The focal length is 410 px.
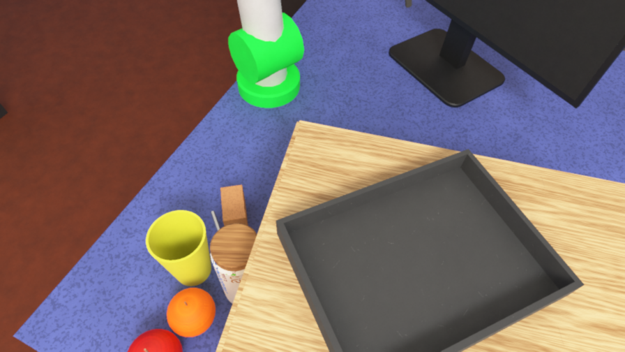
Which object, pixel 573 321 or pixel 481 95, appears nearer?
pixel 573 321

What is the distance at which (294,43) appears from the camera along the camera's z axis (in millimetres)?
751

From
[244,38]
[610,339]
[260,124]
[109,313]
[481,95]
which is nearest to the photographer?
[610,339]

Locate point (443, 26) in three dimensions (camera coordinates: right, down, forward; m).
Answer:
(0.320, -0.363, 0.996)

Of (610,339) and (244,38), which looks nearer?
(610,339)

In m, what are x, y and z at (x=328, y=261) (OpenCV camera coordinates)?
(0.016, 0.087, 0.417)

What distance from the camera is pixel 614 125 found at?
32.23 inches

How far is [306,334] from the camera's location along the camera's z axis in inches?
14.89

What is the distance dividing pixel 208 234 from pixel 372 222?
313mm

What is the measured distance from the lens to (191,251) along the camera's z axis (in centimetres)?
62.0

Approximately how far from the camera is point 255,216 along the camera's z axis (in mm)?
673

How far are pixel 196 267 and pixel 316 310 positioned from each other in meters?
0.24

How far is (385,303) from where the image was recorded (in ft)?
1.29

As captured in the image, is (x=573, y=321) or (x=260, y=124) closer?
(x=573, y=321)

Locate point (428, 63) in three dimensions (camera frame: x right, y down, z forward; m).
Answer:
(0.255, -0.248, 0.899)

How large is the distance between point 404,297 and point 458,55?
639 millimetres

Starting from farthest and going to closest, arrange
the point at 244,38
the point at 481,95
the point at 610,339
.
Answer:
the point at 481,95 > the point at 244,38 > the point at 610,339

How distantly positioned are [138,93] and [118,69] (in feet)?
0.72

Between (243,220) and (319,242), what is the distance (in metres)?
0.23

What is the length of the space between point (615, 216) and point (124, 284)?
644 millimetres

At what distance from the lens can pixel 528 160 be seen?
2.492 ft

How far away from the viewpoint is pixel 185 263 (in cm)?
51.9

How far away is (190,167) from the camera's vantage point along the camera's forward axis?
2.384 ft
